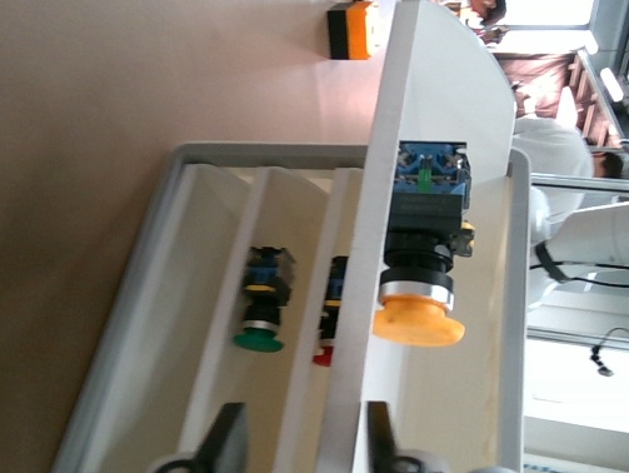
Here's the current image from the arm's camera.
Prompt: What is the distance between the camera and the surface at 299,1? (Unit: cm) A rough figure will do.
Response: ~65 cm

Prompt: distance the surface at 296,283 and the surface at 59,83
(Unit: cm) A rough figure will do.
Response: ~21 cm

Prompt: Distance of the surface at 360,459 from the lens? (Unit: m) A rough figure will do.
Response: ~0.16 m

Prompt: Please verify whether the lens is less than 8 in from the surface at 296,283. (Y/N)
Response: N

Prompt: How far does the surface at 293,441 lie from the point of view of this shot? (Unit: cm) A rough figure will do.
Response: ~29 cm

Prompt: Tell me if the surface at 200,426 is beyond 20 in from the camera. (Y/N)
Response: N

